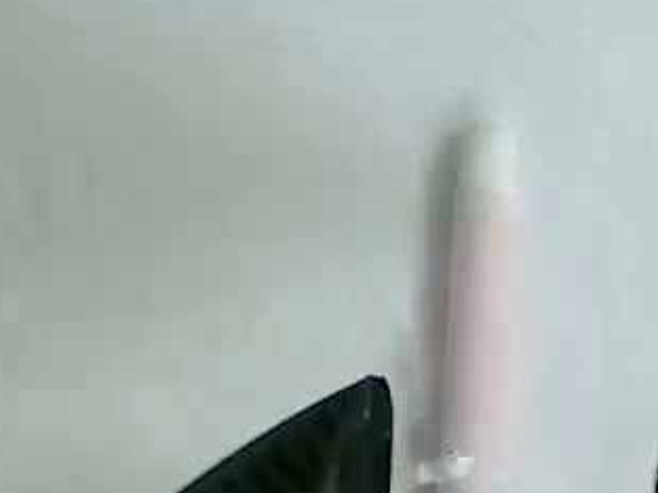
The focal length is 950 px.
the pen at [475, 277] z distance from camera = 183 mm
measured depth of the spot at [629, 274] = 186 mm
Euclidean the spot at [62, 308]–the pen at [475, 277] = 76 mm
